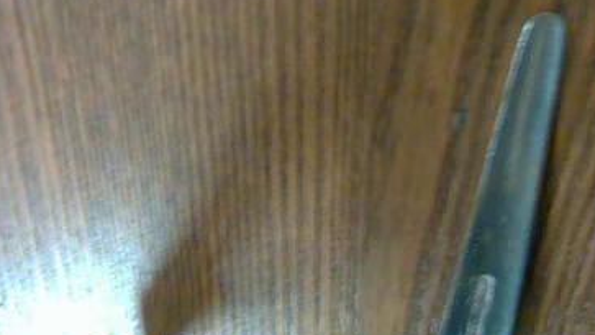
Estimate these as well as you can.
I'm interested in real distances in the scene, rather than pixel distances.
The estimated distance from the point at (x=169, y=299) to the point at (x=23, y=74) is 1.8 inches.
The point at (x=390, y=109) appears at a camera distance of 3.2 inches.
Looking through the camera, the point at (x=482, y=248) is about 3.1 inches away.
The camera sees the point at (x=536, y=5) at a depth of 2.9 inches.
